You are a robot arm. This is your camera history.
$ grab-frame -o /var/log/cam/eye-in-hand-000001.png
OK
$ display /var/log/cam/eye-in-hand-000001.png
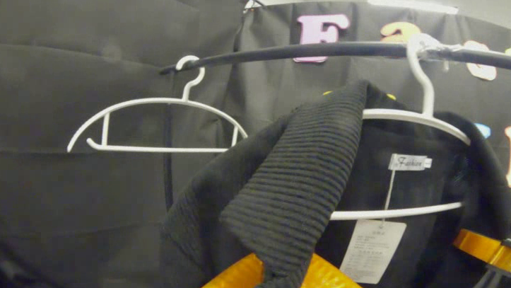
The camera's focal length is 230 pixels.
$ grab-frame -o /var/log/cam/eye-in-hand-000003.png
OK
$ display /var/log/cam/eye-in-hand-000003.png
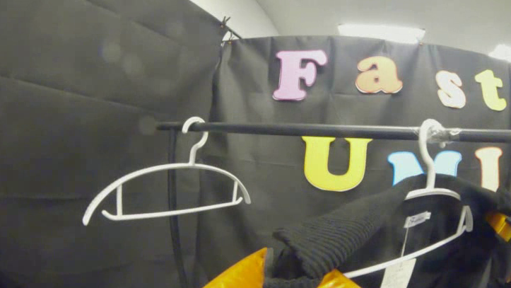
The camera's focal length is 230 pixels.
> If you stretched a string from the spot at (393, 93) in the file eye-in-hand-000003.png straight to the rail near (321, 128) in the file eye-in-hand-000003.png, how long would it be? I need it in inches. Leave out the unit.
33.7
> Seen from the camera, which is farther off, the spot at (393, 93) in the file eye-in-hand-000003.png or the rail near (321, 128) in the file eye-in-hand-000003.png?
spot at (393, 93) in the file eye-in-hand-000003.png
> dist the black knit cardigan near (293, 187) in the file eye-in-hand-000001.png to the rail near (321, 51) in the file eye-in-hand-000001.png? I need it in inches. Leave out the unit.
8.2
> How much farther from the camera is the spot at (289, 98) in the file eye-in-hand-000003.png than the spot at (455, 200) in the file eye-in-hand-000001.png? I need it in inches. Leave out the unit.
37.0
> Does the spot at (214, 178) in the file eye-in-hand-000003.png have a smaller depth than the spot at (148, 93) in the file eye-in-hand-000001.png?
no
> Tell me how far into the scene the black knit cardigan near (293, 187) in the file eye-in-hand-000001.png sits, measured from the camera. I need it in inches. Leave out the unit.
3.7
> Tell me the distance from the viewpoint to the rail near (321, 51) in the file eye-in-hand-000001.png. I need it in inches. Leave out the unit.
9.2
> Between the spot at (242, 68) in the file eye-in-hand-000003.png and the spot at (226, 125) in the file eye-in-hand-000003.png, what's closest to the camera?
spot at (226, 125) in the file eye-in-hand-000003.png
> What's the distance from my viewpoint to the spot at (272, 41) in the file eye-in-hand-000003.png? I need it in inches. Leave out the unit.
47.6
